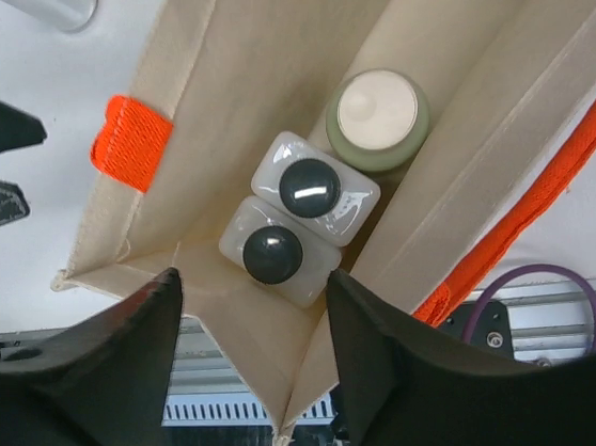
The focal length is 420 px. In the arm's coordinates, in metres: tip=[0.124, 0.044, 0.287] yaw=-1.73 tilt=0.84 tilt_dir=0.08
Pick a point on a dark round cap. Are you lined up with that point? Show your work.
Dark round cap: at (272, 250)
Spot straight below the gripper: (301, 247)
Error right in the image ≈ -0.016 m
Error up in the image ≈ -0.002 m
Image right, in the arm's axes = (cos(yaw), sin(yaw)) = (cos(-1.73), sin(-1.73)) = (-0.159, -0.987)
Image up, in the arm's axes = (-sin(yaw), cos(yaw)) = (0.987, -0.159)
Move = error right × image right + error up × image up = -0.016 × (-0.159, -0.987) + (-0.002) × (0.987, -0.159) = (0.001, 0.016) m
Goal = tip + move = (0.124, 0.044) + (0.001, 0.016) = (0.125, 0.060) m
Length of the move = √(0.001² + 0.016²) = 0.016 m
Lined up (within 0.02 m)? 0.016 < 0.02, so yes
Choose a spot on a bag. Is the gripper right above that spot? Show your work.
Bag: at (251, 49)
Spot straight below the gripper: (301, 247)
Error right in the image ≈ -0.025 m
Error up in the image ≈ 0.110 m
Image right, in the arm's axes = (cos(yaw), sin(yaw)) = (cos(-1.73), sin(-1.73)) = (-0.159, -0.987)
Image up, in the arm's axes = (-sin(yaw), cos(yaw)) = (0.987, -0.159)
Move = error right × image right + error up × image up = -0.025 × (-0.159, -0.987) + 0.110 × (0.987, -0.159) = (0.113, 0.007) m
Goal = tip + move = (0.124, 0.044) + (0.113, 0.007) = (0.237, 0.051) m
Length of the move = √(0.113² + 0.007²) = 0.113 m
Lined up (within 0.02 m)? 0.113 ≥ 0.02, so no
